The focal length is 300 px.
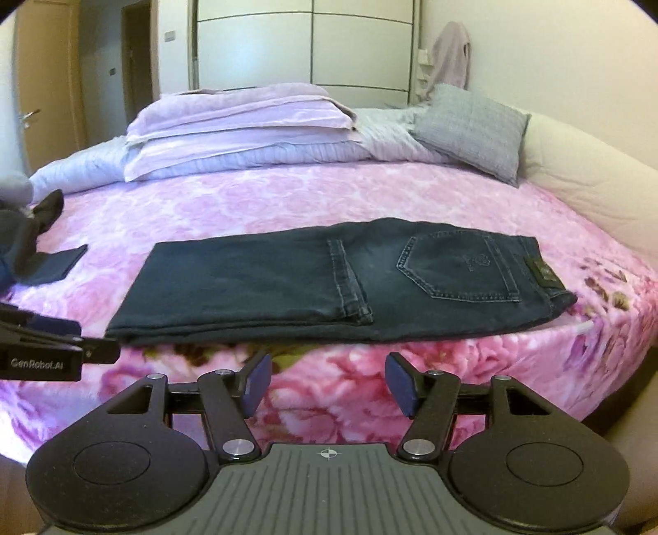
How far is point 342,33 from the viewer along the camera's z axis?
1.797 m

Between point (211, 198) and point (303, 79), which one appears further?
point (303, 79)

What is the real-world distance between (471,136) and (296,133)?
0.635 meters

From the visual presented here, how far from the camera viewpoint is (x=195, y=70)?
1.829 metres

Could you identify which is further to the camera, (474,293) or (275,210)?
(275,210)

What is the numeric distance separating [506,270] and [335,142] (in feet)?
2.231

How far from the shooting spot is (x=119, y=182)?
0.848 m

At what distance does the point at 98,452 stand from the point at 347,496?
0.172 ft

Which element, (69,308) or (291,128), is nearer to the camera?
(69,308)

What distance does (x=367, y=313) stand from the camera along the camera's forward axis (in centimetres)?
33.9

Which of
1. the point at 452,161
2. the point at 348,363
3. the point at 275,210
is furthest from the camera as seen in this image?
the point at 452,161

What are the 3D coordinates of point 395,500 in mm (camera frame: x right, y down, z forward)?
(13, 37, 43)

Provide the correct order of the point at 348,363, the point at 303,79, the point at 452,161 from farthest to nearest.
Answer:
the point at 303,79
the point at 452,161
the point at 348,363

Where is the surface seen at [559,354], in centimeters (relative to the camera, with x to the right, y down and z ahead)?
(33.3, 9.4, 32.6)

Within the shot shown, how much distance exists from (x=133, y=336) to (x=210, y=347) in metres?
0.095

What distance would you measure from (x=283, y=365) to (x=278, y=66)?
245.9cm

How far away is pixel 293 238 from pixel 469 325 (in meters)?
0.287

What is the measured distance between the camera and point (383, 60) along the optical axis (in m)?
1.944

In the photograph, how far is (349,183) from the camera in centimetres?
78.9

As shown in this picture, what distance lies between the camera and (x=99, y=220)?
23.97 inches

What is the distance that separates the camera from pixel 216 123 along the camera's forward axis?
0.782 meters

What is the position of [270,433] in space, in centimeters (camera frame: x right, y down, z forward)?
(-5.3, 14.8, 28.3)

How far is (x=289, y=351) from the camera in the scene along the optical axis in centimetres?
30.8
